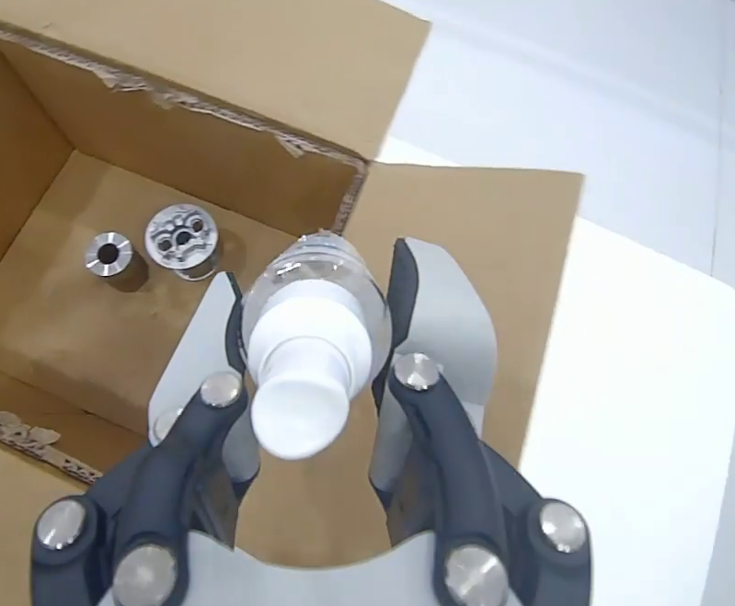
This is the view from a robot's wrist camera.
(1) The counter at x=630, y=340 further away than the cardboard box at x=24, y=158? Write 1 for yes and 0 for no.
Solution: 1
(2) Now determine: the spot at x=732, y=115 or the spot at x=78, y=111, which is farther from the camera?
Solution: spot at x=732, y=115
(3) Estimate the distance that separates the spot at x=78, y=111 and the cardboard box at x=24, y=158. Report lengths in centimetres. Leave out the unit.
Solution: 7.5
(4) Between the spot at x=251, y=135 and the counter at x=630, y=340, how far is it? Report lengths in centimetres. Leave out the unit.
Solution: 40.0
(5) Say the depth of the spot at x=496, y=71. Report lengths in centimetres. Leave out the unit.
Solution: 134.1
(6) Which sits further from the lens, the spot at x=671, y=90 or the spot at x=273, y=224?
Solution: spot at x=671, y=90
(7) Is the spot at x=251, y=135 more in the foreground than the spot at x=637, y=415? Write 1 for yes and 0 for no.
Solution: 1
